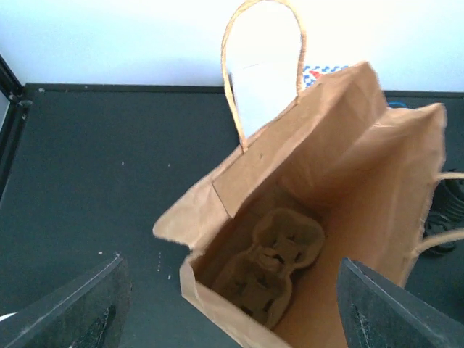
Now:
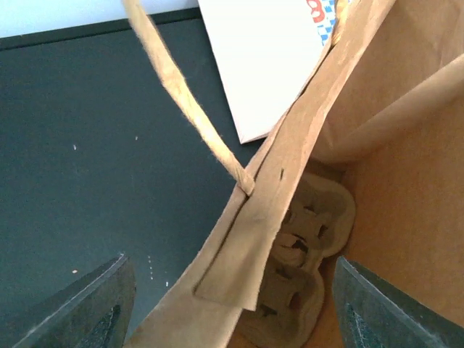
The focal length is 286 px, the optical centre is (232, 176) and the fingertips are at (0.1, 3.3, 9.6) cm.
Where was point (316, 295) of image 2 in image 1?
[285, 295]
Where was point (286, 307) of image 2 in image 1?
[261, 309]
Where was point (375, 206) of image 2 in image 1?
[340, 241]
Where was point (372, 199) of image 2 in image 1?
[338, 235]
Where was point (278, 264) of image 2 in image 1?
[259, 271]
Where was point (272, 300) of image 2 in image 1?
[251, 303]
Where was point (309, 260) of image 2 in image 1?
[284, 269]
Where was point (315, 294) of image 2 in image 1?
[284, 294]
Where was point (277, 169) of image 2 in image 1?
[259, 151]
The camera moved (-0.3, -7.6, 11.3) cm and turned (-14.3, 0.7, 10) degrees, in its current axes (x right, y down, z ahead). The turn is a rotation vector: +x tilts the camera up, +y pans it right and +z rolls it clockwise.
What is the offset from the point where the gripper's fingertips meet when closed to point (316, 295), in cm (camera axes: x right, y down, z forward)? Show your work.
Same point in image 1: (285, 295)
Lens distortion: small
Without the rotation = (285, 295) rotated by (14.3, -0.7, -10) degrees = (291, 208)
Disparity in y = 208 - 295 = -87 px
Pixels from centre = 208 - 176 = 32 px
Depth = (focal length × move down - pixels from centre × move ahead) / disparity = (286 × (-7.6) - 32 × 11.3) / (-87) = (-2173.6 - 361.6) / (-87) = -2535.2 / (-87) = 29.1 cm
Right of the camera ≈ 8.6 cm
Down from the camera ≈ 12.3 cm
From the fingertips = (right, down, depth) - fingertips = (8.6, 12.3, 29.1) - (0.1, 3.3, 9.6) = (8.5, 9.0, 19.5) cm
Would the fingertips close on that exact spot? no
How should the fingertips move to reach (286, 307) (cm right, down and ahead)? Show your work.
Same point in image 1: (261, 309)
Lens distortion: small
Without the rotation = (261, 309) rotated by (14.3, -0.7, -10) degrees = (270, 224)
Disparity in y = 224 - 307 = -83 px
Pixels from centre = 224 - 176 = 48 px
Depth = (focal length × move down - pixels from centre × move ahead) / disparity = (286 × (-7.6) - 48 × 11.3) / (-83) = (-2173.6 - 542.4) / (-83) = -2716 / (-83) = 32.7 cm
Right of the camera = (x - centre x) × depth / focal length = (286 - 232) × 32.7 / 286 = 6.2 cm
Down from the camera = (y - centre y) × depth / focal length = (307 - 176) × 32.7 / 286 = 15.0 cm
From the fingertips = (right, down, depth) - fingertips = (6.2, 15.0, 32.7) - (0.1, 3.3, 9.6) = (6.1, 11.7, 23.1) cm
Would the fingertips close on that exact spot? no
